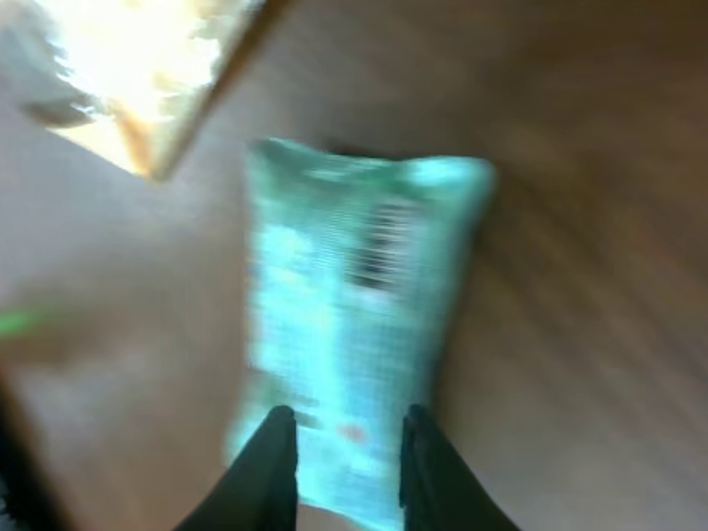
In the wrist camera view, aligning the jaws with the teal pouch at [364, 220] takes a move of 0.6 cm to the right and 2.3 cm up.
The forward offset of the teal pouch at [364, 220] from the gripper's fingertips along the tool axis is 5.1 cm.
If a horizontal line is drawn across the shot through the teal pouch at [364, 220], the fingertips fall below it.
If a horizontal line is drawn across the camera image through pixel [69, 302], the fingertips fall below it.
